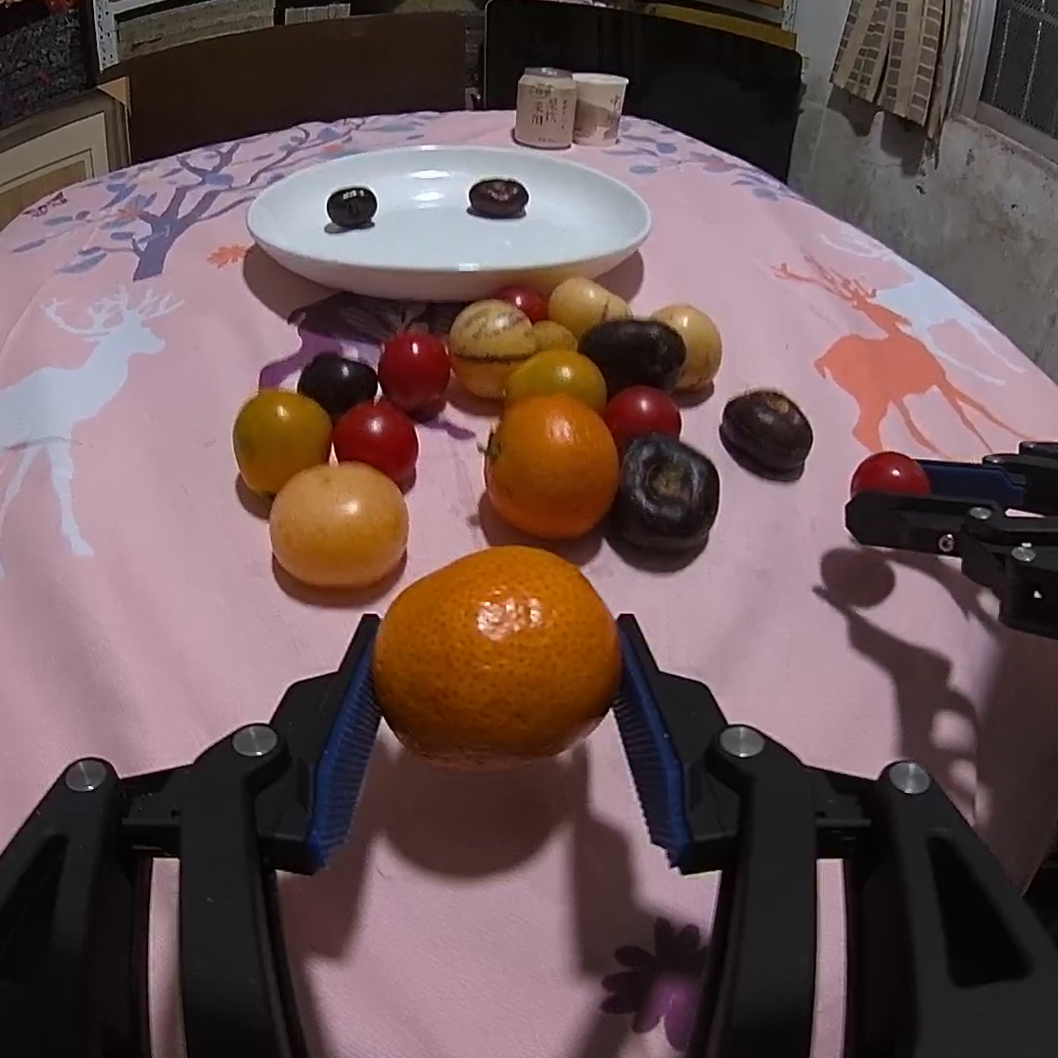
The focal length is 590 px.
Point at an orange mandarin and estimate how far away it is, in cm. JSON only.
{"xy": [495, 650], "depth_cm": 9.0}
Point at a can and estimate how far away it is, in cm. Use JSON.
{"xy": [542, 110], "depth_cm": 53.3}
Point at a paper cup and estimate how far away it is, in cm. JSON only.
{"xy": [599, 110], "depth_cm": 55.7}
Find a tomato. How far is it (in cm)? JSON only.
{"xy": [887, 474], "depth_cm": 16.4}
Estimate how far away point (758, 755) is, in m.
0.069
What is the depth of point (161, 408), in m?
0.235
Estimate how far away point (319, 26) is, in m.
1.008
